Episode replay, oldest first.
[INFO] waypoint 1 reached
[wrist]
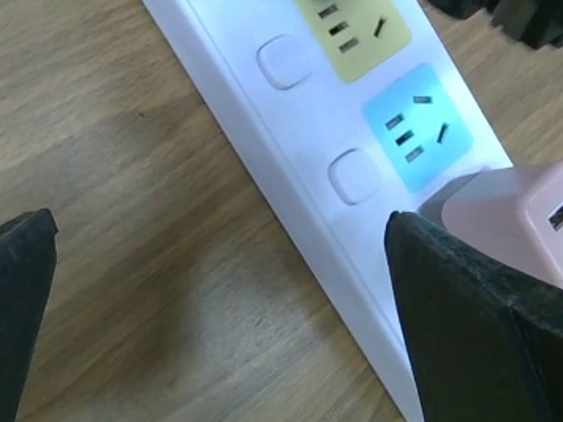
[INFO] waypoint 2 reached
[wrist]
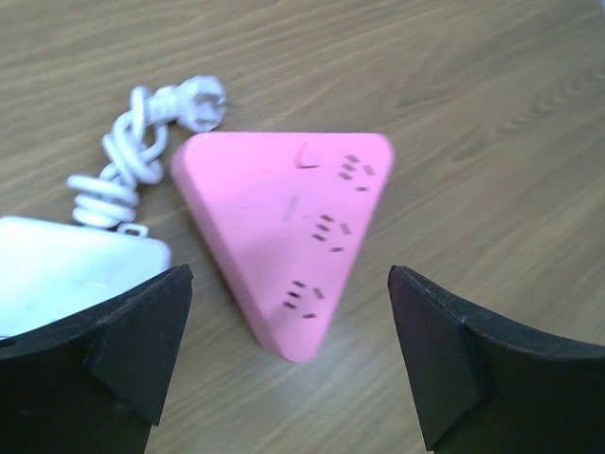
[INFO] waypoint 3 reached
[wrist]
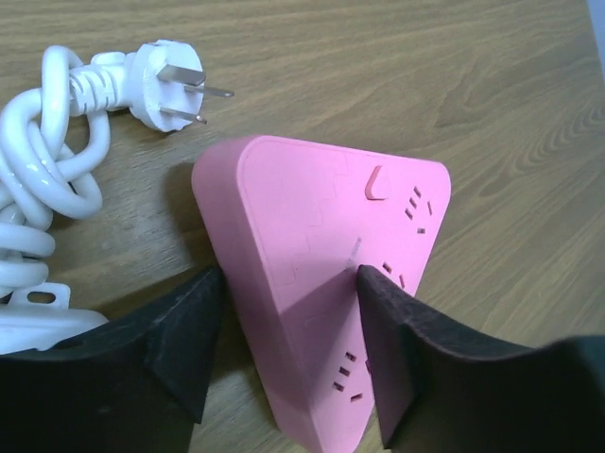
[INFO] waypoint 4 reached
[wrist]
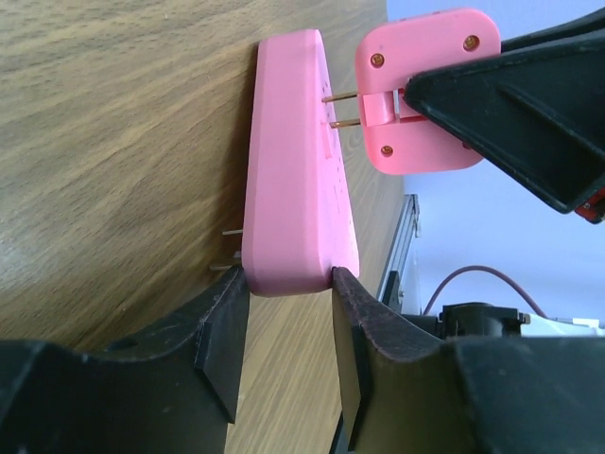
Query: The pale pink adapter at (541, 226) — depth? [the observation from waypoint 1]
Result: 16.5cm
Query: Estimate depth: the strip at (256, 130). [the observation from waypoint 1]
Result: 18.4cm
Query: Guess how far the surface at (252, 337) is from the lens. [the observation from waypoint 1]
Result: 20.9cm
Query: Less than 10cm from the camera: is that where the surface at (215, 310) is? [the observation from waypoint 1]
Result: no
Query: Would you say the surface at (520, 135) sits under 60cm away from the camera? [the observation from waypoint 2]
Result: yes
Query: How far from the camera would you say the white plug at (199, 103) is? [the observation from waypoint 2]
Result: 21.5cm
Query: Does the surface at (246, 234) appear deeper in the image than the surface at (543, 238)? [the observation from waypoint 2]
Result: no
